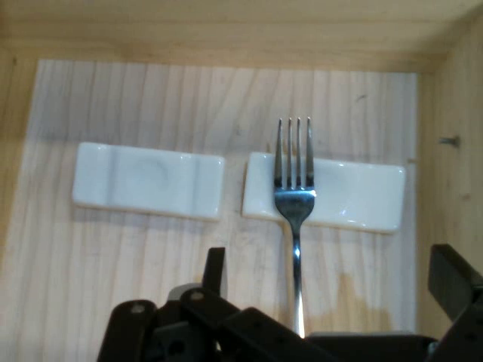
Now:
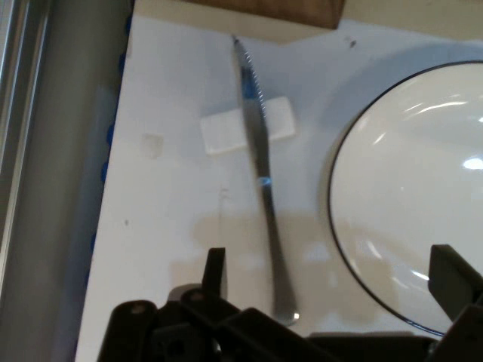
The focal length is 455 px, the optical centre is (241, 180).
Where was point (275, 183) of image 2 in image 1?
out of view
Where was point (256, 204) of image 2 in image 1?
out of view
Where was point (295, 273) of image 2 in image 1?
out of view
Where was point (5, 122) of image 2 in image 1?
out of view
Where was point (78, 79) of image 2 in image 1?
out of view
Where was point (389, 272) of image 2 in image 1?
out of view
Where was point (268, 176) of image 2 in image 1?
out of view
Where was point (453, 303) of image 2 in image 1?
on the gripper
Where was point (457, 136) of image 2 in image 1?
out of view
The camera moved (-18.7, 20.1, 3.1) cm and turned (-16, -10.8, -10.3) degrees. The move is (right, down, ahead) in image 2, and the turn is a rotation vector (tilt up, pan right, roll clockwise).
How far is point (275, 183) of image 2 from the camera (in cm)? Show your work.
Match in image 1: out of view, so can't triangulate
Depth by eye ≈ 36.1 cm
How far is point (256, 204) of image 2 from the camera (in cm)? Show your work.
Match in image 1: out of view, so can't triangulate
Depth by eye ≈ 36.4 cm
